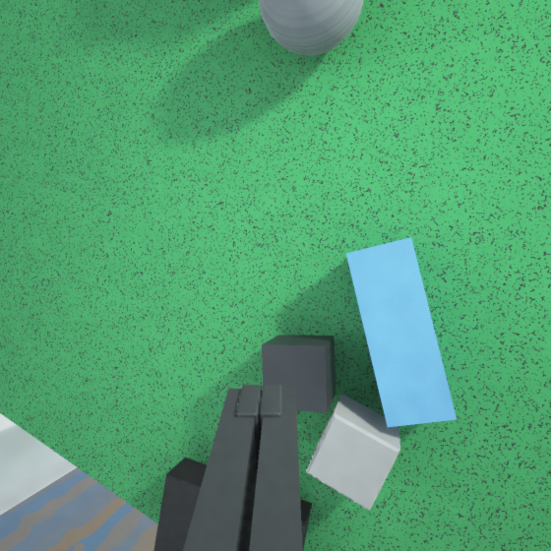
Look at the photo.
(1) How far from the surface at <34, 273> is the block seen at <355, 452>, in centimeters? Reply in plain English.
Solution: The segment joining the block seen at <355, 452> and the surface at <34, 273> has a length of 26.7 centimetres.
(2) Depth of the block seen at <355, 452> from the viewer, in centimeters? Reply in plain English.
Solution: The z-distance from the camera to the block seen at <355, 452> is 19.0 centimetres.
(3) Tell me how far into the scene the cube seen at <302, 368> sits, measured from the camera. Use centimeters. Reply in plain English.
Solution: The cube seen at <302, 368> appears at a camera distance of 19.9 centimetres.
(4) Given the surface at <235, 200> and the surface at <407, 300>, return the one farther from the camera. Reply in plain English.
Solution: Given the surface at <235, 200> and the surface at <407, 300>, the farther one from the lens is the surface at <235, 200>.
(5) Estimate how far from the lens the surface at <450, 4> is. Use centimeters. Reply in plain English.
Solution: Measured from the camera, the surface at <450, 4> is 20.9 centimetres away.
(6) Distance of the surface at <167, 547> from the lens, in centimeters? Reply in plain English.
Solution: From the viewpoint of this photo, the surface at <167, 547> is 23.4 centimetres away.
